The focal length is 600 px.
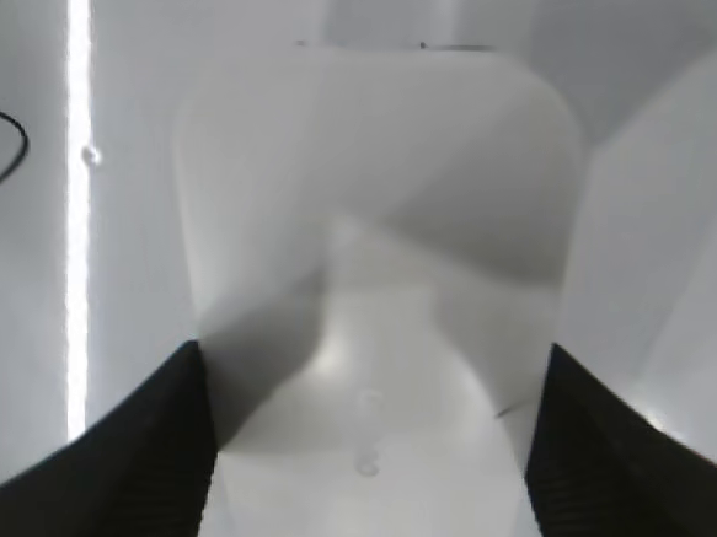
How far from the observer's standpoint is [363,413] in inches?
4.39

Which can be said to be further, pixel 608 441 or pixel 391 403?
pixel 391 403

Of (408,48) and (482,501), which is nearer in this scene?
(482,501)

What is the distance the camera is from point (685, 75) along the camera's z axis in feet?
0.494

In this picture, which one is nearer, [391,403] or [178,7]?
[391,403]

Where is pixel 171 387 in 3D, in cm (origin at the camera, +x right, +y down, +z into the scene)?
(-3.0, 1.9, 9.8)

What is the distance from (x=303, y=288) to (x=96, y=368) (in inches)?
6.33

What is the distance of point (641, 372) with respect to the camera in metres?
0.188

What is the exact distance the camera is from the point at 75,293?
0.713 feet

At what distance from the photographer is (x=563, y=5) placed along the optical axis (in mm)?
149

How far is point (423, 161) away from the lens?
0.294ft

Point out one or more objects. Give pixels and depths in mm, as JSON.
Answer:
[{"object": "eraser", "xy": [372, 225], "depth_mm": 95}]

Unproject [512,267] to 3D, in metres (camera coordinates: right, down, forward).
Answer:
(0.025, 0.000, 0.097)

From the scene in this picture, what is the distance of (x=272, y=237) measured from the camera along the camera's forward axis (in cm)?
9.8

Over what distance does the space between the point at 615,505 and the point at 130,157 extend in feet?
0.547

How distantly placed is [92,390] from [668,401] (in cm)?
20.4

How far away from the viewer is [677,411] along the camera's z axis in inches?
7.55
